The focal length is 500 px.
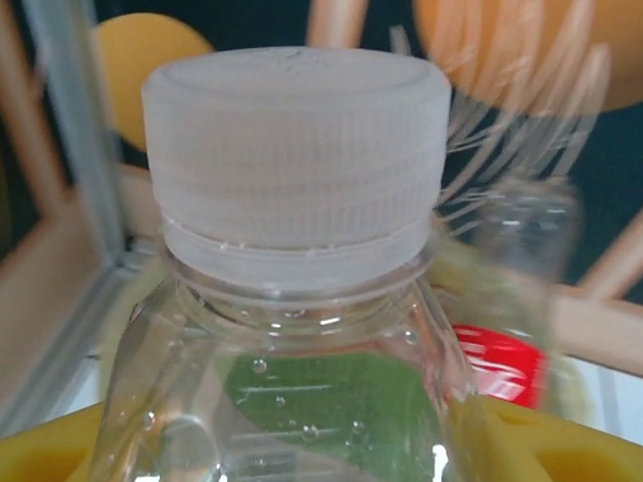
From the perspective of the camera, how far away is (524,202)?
13.58 inches

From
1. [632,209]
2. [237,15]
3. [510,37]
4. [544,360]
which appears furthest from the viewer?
[632,209]

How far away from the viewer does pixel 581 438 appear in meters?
0.074

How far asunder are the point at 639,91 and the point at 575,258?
0.199 meters

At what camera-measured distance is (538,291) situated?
34.1 cm

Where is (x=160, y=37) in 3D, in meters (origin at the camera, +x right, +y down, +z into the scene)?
(-0.156, -0.197, 0.476)

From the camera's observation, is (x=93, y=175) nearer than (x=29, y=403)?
No

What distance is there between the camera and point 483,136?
47.4 centimetres

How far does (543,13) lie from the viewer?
0.388 metres

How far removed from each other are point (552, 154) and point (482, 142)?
0.063m

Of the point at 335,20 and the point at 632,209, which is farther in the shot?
the point at 632,209

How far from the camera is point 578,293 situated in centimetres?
59.1

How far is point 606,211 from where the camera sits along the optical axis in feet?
1.648

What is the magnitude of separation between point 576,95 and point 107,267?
578 millimetres

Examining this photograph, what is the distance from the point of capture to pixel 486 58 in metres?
0.422

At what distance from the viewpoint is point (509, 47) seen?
41.1 cm

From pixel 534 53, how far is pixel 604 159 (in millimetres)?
126

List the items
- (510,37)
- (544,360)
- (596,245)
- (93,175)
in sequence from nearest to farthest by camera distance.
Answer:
(544,360) < (510,37) < (596,245) < (93,175)

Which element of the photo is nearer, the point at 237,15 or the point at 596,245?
the point at 237,15

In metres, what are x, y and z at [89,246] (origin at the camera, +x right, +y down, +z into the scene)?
(-0.303, 0.007, 0.641)

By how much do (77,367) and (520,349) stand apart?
484 mm

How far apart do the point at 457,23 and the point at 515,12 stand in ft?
0.143

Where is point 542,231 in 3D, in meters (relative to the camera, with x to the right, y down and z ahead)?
(0.147, -0.006, 0.339)
